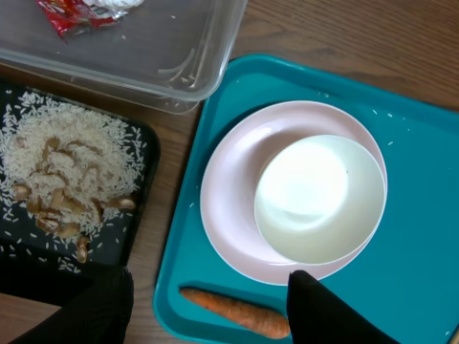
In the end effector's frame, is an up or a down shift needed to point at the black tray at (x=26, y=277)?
down

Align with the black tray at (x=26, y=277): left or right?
left

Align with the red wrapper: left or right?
left

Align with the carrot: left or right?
right

